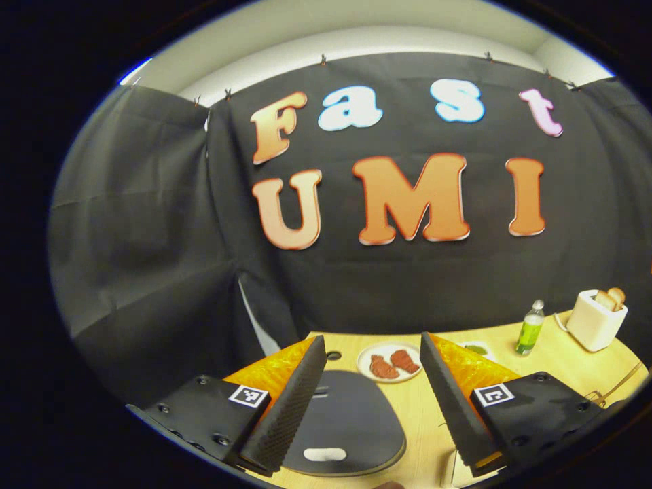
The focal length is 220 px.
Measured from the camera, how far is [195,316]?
737 millimetres

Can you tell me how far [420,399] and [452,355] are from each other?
0.455 metres

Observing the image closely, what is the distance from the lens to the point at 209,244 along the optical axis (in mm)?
915

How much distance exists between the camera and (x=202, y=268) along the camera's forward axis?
2.765ft

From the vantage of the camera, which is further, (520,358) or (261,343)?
(261,343)

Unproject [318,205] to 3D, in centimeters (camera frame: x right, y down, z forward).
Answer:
(-2.9, -15.8, 76.9)

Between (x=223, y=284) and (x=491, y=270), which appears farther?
(x=223, y=284)

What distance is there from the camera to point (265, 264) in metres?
1.024

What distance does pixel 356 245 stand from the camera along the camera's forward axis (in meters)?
0.735

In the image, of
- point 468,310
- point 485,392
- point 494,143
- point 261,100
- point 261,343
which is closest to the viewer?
point 485,392

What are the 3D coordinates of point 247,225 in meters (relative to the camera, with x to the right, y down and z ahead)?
(-0.375, -0.102, 0.980)

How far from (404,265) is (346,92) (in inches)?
30.23

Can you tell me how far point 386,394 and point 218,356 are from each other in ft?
2.541

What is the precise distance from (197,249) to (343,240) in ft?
2.113

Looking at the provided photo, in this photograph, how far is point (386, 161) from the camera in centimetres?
62.2

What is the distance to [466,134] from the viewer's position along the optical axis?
1.635 ft

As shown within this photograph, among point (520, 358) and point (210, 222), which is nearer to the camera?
point (520, 358)

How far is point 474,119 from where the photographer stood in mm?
468

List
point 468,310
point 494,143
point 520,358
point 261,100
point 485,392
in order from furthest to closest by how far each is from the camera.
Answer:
point 261,100 > point 468,310 > point 494,143 > point 520,358 > point 485,392

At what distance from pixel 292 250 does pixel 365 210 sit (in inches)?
13.85

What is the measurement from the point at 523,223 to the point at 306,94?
0.987 metres

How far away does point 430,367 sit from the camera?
108 mm

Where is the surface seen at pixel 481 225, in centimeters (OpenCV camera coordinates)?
(47.0, -6.8, 53.8)
